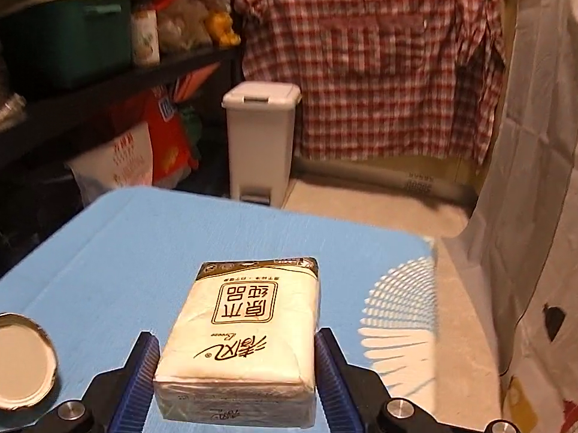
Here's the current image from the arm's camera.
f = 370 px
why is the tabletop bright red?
it's not red, it's mostly light blue
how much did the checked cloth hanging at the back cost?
can't tell from the photo
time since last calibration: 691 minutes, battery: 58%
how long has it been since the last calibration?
691 minutes
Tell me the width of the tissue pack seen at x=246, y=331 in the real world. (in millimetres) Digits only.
49
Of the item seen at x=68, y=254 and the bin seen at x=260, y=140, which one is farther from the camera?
bin
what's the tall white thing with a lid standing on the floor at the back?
it looks like a white pedal bin.
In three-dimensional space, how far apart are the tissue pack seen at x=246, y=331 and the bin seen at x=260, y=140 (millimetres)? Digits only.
927
